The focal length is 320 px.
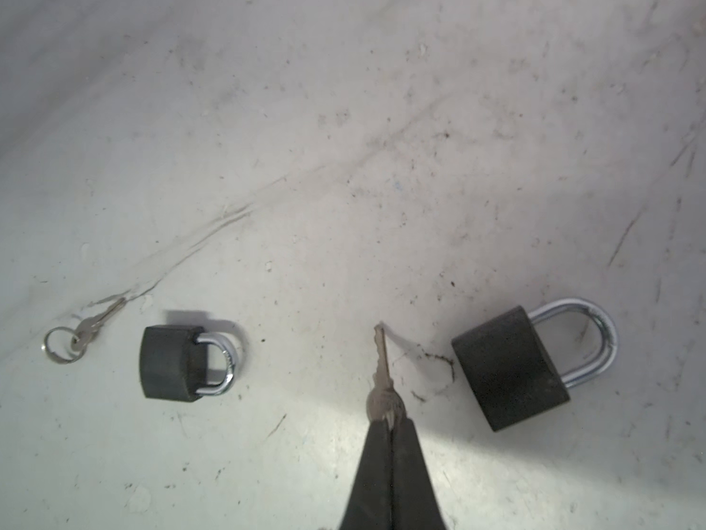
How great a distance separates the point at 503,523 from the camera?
4.54 inches

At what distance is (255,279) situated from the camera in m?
0.159

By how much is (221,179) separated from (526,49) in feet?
0.483

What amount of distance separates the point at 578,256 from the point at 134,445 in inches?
8.92

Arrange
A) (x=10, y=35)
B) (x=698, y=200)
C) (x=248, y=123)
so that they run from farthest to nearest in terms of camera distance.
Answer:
(x=10, y=35), (x=248, y=123), (x=698, y=200)

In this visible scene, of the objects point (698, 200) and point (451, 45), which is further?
point (451, 45)

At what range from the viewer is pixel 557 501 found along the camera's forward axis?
109 millimetres

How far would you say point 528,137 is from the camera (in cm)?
11.4

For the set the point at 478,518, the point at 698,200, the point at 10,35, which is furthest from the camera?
the point at 10,35

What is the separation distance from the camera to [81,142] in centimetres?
20.7

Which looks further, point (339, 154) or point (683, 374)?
point (339, 154)

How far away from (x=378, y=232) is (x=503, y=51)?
0.273ft

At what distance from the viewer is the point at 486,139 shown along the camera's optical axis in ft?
0.392

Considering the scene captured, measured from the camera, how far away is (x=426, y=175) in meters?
0.128

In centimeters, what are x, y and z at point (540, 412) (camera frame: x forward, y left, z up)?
(10.2, -6.3, -4.6)

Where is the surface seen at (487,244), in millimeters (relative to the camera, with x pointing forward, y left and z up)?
(119, -52, 8)

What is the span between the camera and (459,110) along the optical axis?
124mm

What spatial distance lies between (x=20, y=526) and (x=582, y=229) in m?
0.333

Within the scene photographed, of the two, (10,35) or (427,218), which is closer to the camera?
(427,218)

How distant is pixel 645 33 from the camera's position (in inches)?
3.92

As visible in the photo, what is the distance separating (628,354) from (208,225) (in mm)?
186

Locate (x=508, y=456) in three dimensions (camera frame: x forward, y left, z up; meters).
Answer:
(0.115, -0.058, -0.066)

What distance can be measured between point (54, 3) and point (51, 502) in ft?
0.925
